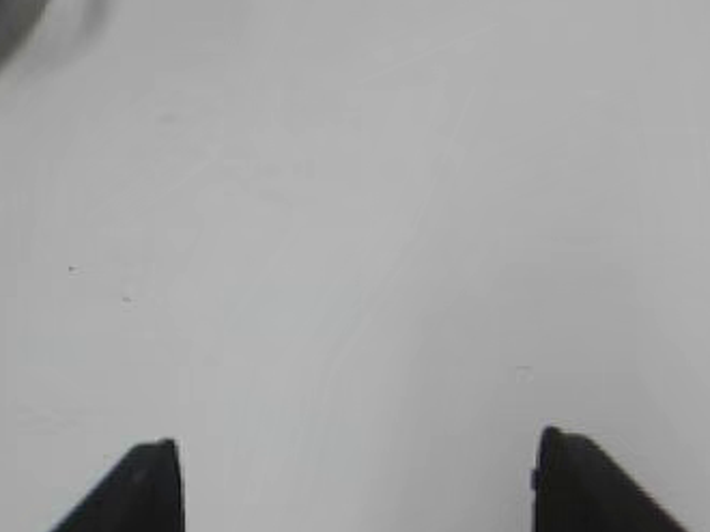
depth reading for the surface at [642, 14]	50.6 centimetres
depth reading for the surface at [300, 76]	48.9 centimetres
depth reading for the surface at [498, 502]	36.3 centimetres
